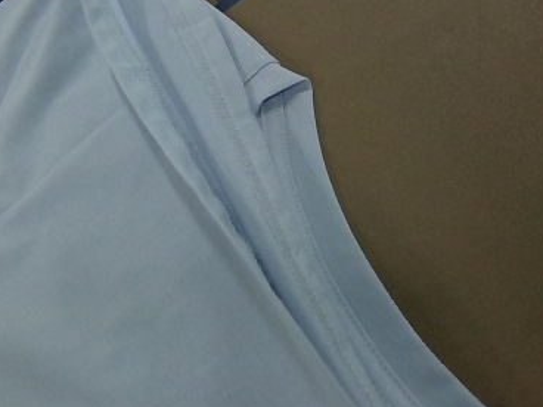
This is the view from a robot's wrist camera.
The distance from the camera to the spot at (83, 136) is 0.358 m.
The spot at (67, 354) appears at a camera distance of 0.317 m.
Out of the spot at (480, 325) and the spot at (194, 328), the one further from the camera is the spot at (194, 328).
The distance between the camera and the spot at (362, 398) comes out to 0.250 m.
